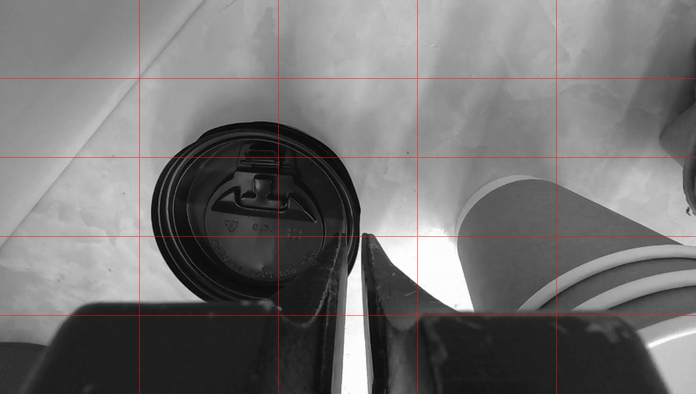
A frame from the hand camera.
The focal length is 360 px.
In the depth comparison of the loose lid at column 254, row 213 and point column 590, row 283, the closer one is point column 590, row 283.
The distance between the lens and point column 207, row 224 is 17.0 centimetres.
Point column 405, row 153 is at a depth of 18.0 centimetres.
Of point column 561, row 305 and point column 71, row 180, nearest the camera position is point column 561, row 305.
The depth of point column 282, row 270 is 18.0 centimetres.
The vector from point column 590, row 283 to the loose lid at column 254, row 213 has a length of 13.3 centimetres.
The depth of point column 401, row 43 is 15.9 centimetres.
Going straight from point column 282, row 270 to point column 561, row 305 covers 12.5 centimetres.
